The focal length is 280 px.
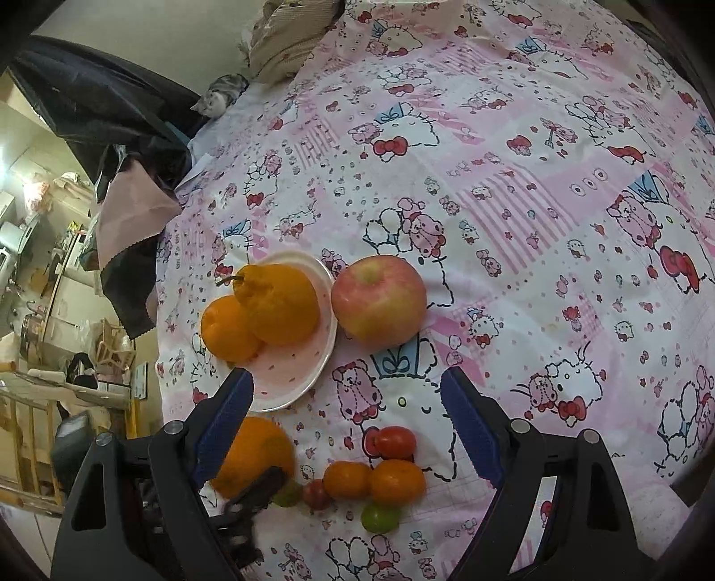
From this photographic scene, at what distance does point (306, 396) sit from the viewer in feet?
0.913

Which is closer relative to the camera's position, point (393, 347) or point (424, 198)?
point (393, 347)

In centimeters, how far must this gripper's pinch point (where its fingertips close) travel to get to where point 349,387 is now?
14.0

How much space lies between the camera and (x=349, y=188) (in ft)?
1.150

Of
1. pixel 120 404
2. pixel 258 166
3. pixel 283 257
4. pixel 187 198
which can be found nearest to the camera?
pixel 283 257

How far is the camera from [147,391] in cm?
139.7

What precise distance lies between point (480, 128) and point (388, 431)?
345 millimetres

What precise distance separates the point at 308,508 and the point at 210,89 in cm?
151.7

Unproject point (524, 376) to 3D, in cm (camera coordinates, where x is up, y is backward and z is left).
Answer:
(-6.2, -17.6, -13.9)

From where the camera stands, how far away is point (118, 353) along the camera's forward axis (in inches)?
62.44

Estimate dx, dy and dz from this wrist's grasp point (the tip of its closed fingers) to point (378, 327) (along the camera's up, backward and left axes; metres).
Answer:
(0.013, -0.082, -0.024)

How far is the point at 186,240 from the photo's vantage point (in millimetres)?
528

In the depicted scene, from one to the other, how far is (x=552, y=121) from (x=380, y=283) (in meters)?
0.301

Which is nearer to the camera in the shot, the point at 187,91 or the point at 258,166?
the point at 258,166

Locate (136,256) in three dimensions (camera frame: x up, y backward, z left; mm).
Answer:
(92, -491, 478)

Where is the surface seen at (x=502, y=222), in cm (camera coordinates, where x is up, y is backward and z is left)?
(6.9, -22.0, -14.5)

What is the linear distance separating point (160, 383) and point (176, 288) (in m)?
0.196

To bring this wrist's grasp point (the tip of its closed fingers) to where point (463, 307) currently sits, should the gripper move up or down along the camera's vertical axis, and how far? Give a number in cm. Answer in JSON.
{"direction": "up", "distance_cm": 2.7}

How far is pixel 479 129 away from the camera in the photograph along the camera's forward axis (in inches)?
10.27

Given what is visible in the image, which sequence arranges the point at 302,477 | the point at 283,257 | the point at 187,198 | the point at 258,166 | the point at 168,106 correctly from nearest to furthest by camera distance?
1. the point at 302,477
2. the point at 283,257
3. the point at 258,166
4. the point at 187,198
5. the point at 168,106

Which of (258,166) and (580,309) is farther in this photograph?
(258,166)

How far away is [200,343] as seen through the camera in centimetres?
39.5

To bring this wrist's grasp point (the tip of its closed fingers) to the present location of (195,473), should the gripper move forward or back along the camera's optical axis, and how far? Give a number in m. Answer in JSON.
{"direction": "back", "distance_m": 0.072}

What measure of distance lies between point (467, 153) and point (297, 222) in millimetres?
243

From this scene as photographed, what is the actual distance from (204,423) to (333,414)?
0.199 metres

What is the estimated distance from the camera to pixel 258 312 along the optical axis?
0.832ft

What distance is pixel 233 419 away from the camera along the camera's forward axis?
0.091 m
